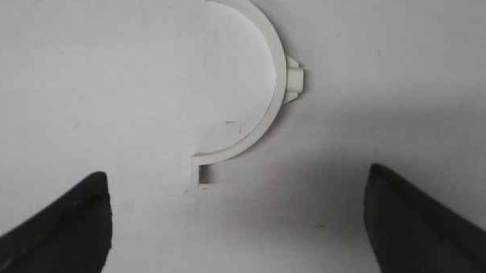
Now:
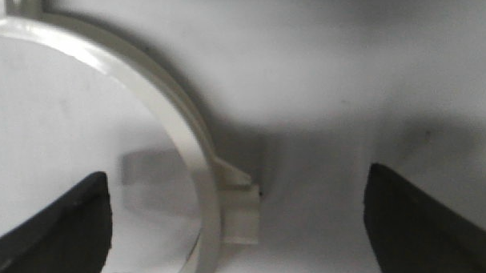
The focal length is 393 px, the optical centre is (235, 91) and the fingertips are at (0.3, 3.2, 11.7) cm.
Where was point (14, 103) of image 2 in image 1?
[192, 32]
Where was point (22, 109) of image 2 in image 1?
[196, 35]
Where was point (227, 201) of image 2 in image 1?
[289, 70]
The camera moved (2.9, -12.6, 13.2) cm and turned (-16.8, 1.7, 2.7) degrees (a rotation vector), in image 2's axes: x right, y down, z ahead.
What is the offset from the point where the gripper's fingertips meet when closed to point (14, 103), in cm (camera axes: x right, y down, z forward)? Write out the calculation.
In image 1: (192, 32)
Lens distortion: small
Corrected for the turn = (192, 32) rotated by (16.8, -1.7, -2.7) degrees = (170, -93)
Disparity in y = -93 - 103 = -196 px
Pixels from centre = -93 - 91 = -184 px
Depth = (focal length × move down - pixels from centre × move ahead) / disparity = (393 × (-12.6) - (-184) × 13.2) / (-196) = (-4951.8 - (-2428.8)) / (-196) = -2523 / (-196) = 12.9 cm
Right of the camera = (x - centre x) × depth / focal length = (14 - 235) × 12.9 / 393 = -7.3 cm
Down from the camera = (y - centre y) × depth / focal length = (103 - 91) × 12.9 / 393 = 0.4 cm
From the fingertips = (right, down, depth) - fingertips = (-7.3, 0.4, 12.9) - (0.3, 3.2, 11.7) = (-7.6, -2.8, 1.2) cm
Would closing now pinch that exact spot? no
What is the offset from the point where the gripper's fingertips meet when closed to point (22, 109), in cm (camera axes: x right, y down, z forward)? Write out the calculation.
In image 1: (196, 35)
Lens distortion: small
Corrected for the turn = (196, 35) rotated by (16.8, -1.7, -2.7) degrees = (174, -89)
Disparity in y = -89 - 109 = -198 px
Pixels from centre = -89 - 91 = -180 px
Depth = (focal length × move down - pixels from centre × move ahead) / disparity = (393 × (-12.6) - (-180) × 13.2) / (-198) = (-4951.8 - (-2376)) / (-198) = -2575.8 / (-198) = 13.0 cm
Right of the camera = (x - centre x) × depth / focal length = (22 - 235) × 13.0 / 393 = -7.0 cm
Down from the camera = (y - centre y) × depth / focal length = (109 - 91) × 13.0 / 393 = 0.6 cm
From the fingertips = (right, down, depth) - fingertips = (-7.0, 0.6, 13.0) - (0.3, 3.2, 11.7) = (-7.3, -2.6, 1.3) cm
Would closing now pinch that exact spot? no
